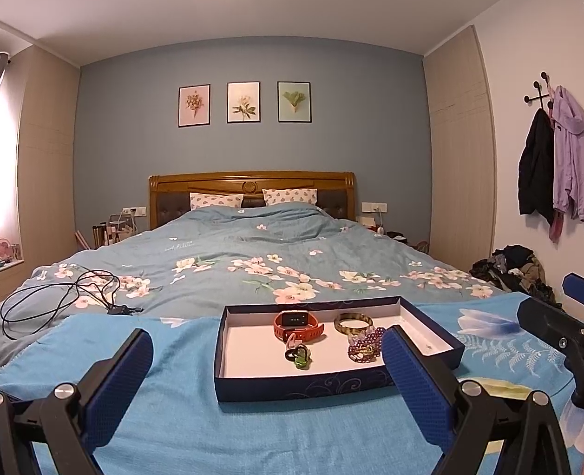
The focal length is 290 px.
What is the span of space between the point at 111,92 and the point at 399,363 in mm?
3111

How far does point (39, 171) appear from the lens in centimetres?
170.8

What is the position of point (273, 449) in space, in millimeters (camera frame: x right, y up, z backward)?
(-12, -176, -192)

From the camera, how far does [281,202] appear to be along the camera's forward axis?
2.23 meters

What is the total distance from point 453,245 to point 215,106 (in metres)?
2.44

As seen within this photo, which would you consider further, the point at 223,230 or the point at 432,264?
the point at 223,230

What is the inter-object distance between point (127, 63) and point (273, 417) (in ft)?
10.27

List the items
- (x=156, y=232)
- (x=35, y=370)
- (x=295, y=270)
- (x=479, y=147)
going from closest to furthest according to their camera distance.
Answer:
(x=35, y=370), (x=295, y=270), (x=156, y=232), (x=479, y=147)

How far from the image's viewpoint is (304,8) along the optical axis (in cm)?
177.1

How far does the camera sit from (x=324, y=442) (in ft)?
0.66

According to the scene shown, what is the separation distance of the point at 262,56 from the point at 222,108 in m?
0.64

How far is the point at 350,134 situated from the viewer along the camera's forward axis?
245.4 centimetres

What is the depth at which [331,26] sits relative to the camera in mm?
2050

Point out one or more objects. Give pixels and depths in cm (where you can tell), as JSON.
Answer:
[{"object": "white floor", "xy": [433, 337], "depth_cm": 35.8}, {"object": "gold-brown bangle", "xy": [352, 323]}, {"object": "orange smart band", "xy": [297, 324]}, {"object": "black cable", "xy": [63, 297]}]

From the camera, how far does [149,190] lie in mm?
2301

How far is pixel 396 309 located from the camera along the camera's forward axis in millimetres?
460

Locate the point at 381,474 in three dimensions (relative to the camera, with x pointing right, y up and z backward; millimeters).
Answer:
(76, -183, -159)

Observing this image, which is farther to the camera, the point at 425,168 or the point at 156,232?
the point at 425,168
